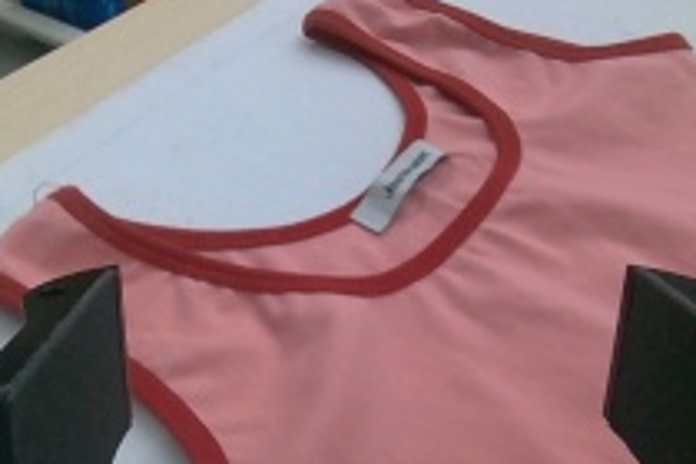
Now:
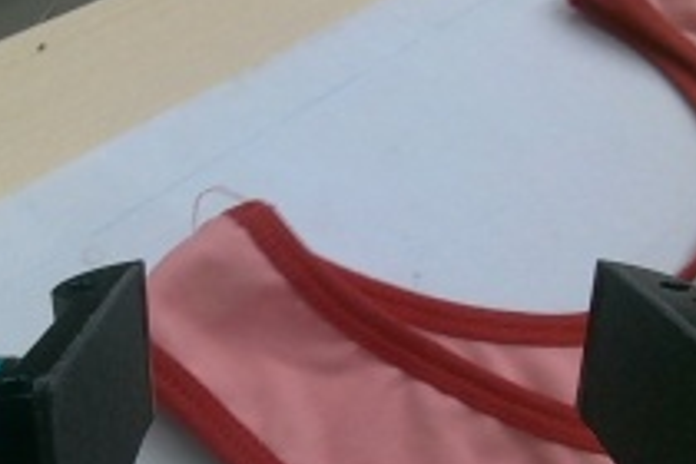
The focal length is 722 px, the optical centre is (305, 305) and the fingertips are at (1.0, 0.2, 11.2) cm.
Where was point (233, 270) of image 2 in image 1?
[51, 226]
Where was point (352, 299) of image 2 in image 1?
[140, 237]
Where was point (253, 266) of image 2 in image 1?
[64, 222]
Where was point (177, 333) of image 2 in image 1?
[19, 269]
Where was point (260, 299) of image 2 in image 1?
[73, 242]
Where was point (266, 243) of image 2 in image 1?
[72, 208]
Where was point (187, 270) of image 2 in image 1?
[22, 231]
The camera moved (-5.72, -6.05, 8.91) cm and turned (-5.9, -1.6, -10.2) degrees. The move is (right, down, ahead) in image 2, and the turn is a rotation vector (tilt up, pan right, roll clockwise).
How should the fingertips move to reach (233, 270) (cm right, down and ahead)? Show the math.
In image 1: (51, 226)
Lens distortion: small
Corrected for the turn = (51, 226) rotated by (5.9, 1.6, 10.2) degrees = (93, 108)
Shift in y = 108 − 270 = -162 px
Pixels from centre = 108 − 305 = -197 px
Depth = (focal length × move down − pixels from centre × move ahead) ÷ shift = (722 × (-6.05) − (-197) × 8.91) ÷ (-162) = (-4368.1 − (-1755.27)) ÷ (-162) = -2612.83 ÷ (-162) = 16.1 cm
Right of the camera = (x − centre x) × depth ÷ focal length = (233 − 305) × 16.1 ÷ 722 = -1.6 cm
Down from the camera = (y − centre y) × depth ÷ focal length = (270 − 305) × 16.1 ÷ 722 = -0.8 cm
From the fingertips = (right, down, depth) − fingertips = (-1.6, -0.8, 16.1) − (1.0, 0.2, 11.2) = (-2.6, -1.0, 4.9) cm
Between the fingers? no
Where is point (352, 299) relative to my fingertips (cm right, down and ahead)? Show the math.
In image 1: (140, 237)
Lens distortion: small
Corrected for the turn = (140, 237) rotated by (5.9, 1.6, 10.2) degrees = (180, 135)
Shift in x = 180 − 352 = -172 px
Pixels from centre = 180 − 305 = -125 px
Depth = (focal length × move right − pixels from centre × move ahead) ÷ shift = (722 × (-5.72) − (-125) × 8.91) ÷ (-172) = (-4129.84 − (-1113.75)) ÷ (-172) = -3016.09 ÷ (-172) = 17.5 cm
Right of the camera = (x − centre x) × depth ÷ focal length = (352 − 305) × 17.5 ÷ 722 = 1.1 cm
Down from the camera = (y − centre y) × depth ÷ focal length = (299 − 305) × 17.5 ÷ 722 = -0.1 cm
From the fingertips = (right, down, depth) − fingertips = (1.1, -0.1, 17.5) − (1.0, 0.2, 11.2) = (0.1, -0.3, 6.3) cm
Between the fingers? no
